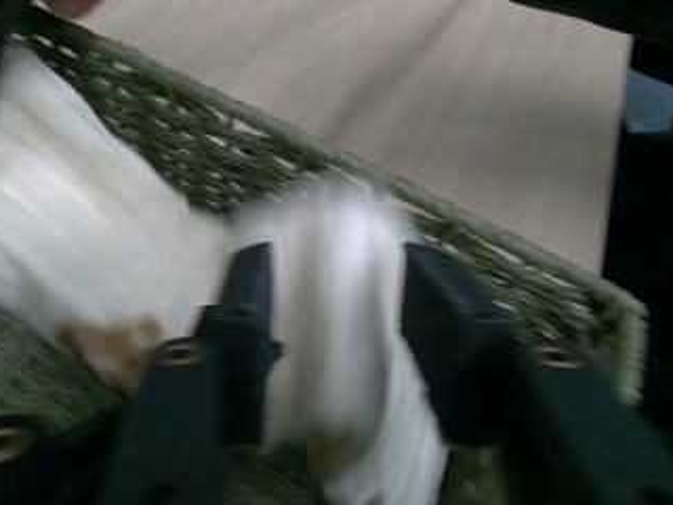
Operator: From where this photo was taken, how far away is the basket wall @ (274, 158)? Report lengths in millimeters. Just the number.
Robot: 158
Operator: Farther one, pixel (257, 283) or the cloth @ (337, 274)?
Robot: cloth @ (337, 274)
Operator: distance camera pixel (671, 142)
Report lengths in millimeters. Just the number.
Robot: 472
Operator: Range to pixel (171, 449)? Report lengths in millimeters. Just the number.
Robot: 50
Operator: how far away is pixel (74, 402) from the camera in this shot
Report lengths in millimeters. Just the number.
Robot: 202
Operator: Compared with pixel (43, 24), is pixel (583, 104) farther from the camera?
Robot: Yes.
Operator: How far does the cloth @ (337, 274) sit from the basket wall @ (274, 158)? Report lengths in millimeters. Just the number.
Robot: 50
